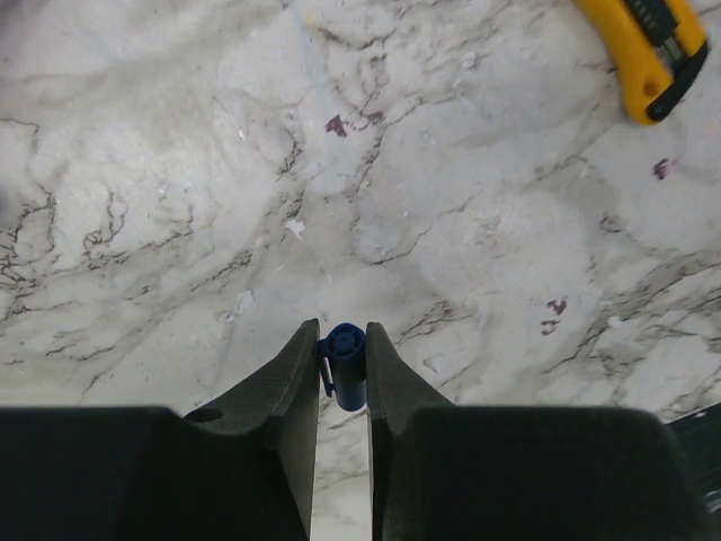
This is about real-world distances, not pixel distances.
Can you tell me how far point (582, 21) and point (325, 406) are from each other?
0.208 m

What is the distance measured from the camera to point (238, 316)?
0.202m

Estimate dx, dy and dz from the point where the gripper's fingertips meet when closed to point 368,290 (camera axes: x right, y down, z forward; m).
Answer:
(0.009, -0.012, 0.056)

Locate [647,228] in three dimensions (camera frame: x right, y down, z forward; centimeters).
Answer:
(13.8, -2.3, 21.3)

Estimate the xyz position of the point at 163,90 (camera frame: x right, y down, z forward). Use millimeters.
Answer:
(-80, -74, 174)

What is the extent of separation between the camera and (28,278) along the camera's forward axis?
187 millimetres

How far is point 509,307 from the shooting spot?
0.215 metres

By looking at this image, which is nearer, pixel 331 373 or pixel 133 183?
pixel 331 373

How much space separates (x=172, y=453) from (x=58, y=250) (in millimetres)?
187

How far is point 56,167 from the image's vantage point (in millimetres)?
177

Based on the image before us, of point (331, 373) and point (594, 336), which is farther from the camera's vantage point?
point (594, 336)

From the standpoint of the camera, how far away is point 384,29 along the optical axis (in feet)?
0.582

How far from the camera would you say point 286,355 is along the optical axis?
11.0cm

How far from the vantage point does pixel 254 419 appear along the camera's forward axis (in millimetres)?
70

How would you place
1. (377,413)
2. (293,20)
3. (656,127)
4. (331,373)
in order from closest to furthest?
(377,413) → (331,373) → (293,20) → (656,127)

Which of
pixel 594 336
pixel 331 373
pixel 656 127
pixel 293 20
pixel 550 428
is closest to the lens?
pixel 550 428

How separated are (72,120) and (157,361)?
0.107 metres

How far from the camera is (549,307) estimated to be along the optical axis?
218mm

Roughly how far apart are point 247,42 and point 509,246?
0.143m

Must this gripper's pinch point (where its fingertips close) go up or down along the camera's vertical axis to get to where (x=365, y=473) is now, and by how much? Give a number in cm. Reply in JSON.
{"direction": "down", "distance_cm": 8.5}

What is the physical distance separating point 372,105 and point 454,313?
10.2cm

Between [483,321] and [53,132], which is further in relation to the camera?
[483,321]

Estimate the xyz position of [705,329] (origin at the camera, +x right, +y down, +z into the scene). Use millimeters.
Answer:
(181, 28, 231)

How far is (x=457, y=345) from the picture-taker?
0.217 metres

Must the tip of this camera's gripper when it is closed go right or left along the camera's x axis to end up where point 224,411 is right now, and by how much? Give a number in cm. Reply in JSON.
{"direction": "left", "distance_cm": 1.7}

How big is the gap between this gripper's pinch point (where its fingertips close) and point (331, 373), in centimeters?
1.6

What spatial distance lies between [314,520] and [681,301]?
0.224 meters
